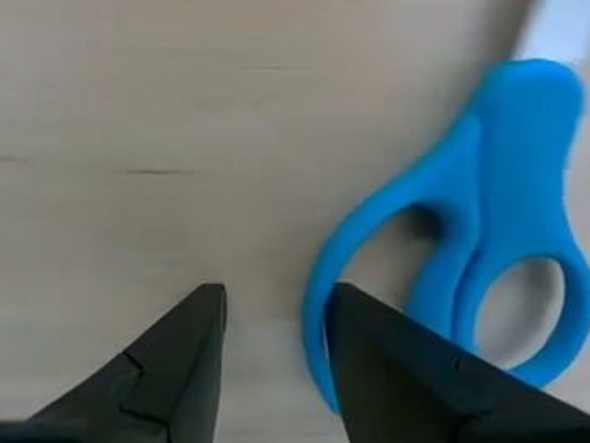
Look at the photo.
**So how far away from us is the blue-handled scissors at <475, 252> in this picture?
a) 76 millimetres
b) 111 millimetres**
b

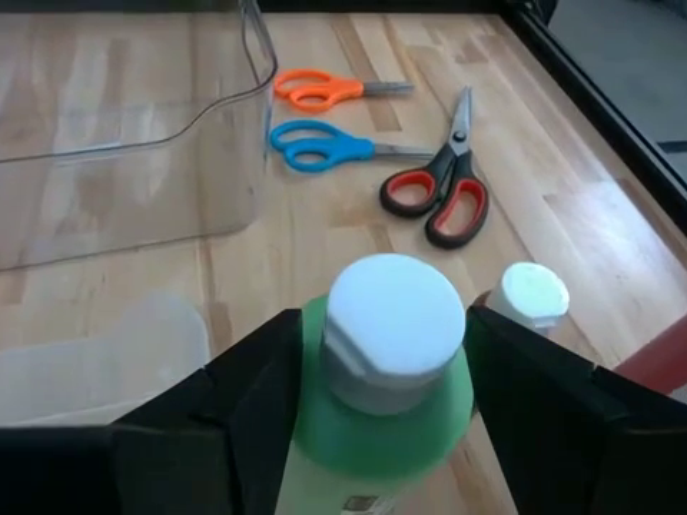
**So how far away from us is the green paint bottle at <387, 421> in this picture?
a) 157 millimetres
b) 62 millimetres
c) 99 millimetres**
c

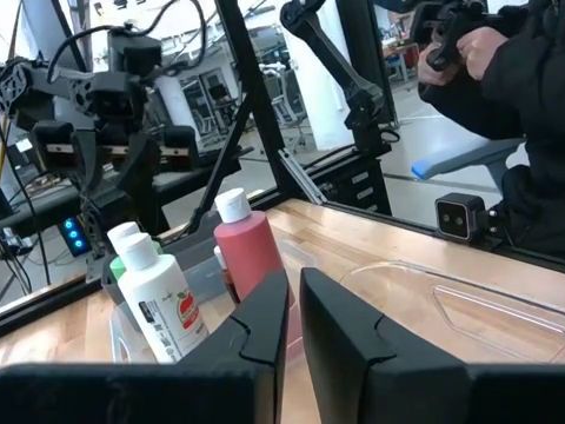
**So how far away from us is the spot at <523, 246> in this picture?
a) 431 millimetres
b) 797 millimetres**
a

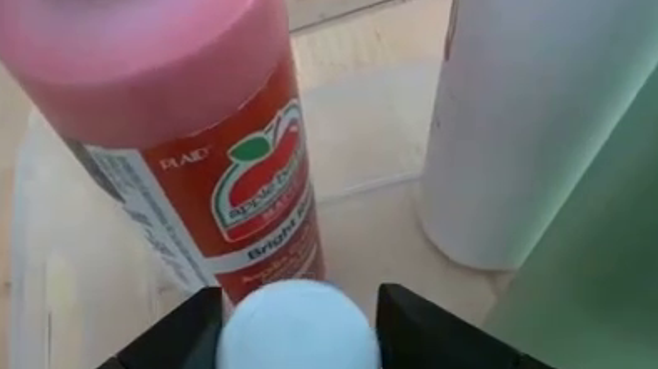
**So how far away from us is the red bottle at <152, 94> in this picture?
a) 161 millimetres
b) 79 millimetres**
b

